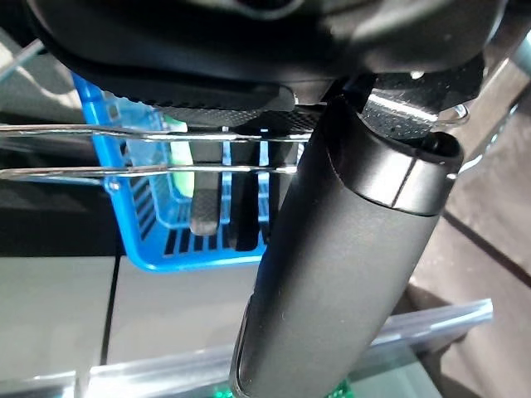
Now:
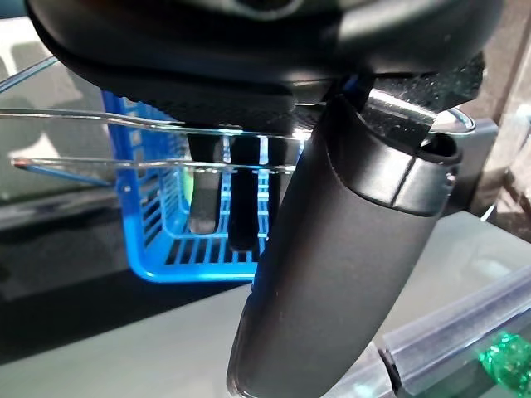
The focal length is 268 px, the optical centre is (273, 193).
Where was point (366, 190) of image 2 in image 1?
moved
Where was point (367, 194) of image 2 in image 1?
moved
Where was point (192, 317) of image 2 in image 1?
[22, 266]
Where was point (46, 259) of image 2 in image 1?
out of view
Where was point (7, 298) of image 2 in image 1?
out of view
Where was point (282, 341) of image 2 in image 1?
moved
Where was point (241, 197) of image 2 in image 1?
moved
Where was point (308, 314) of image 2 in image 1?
moved
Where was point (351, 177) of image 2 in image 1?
on the gripper
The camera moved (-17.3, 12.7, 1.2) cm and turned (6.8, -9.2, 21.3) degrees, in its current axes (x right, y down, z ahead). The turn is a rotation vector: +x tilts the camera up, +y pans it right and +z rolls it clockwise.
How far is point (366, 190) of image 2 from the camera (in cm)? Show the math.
In image 1: it moved, so can't triangulate
Depth ≈ 6.2 cm
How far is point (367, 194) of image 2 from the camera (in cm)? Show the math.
In image 1: it moved, so can't triangulate
Depth ≈ 6.3 cm
